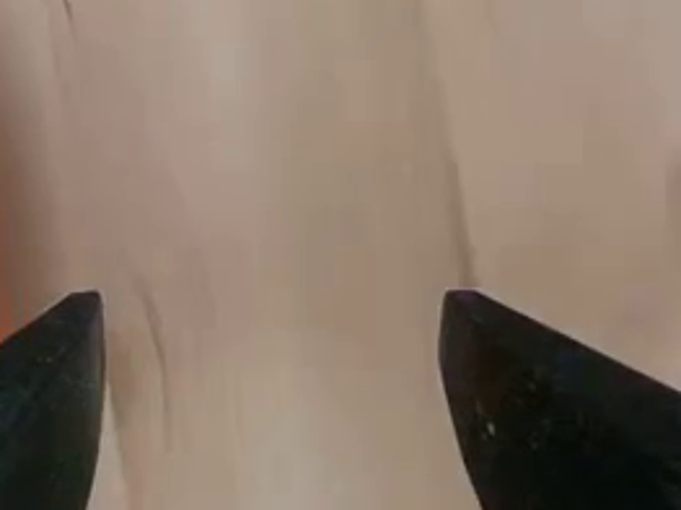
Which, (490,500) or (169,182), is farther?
(169,182)

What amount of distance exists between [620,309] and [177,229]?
0.10m

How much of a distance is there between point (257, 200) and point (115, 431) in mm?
67

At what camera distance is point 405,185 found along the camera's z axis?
0.666 feet

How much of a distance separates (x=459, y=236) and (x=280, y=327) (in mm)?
47

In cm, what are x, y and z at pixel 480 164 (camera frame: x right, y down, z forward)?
(3.2, -2.2, 20.3)

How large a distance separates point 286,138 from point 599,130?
0.07 meters

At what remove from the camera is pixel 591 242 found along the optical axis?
0.671 ft

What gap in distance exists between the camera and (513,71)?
0.661 feet

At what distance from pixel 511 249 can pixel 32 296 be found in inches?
4.59

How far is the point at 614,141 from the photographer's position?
0.20 metres

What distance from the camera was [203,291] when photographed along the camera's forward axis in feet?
0.67

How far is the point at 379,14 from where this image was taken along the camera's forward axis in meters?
0.20

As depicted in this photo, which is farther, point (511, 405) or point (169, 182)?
point (169, 182)

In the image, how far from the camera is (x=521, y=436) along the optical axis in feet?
0.30

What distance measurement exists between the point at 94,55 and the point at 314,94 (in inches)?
2.19

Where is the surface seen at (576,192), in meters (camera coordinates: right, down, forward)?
(0.053, -0.015, 0.204)

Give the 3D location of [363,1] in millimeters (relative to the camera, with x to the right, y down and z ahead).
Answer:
(5, -61, 200)

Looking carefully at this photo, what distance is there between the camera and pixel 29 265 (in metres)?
0.20

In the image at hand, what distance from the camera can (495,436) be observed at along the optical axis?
0.10 metres
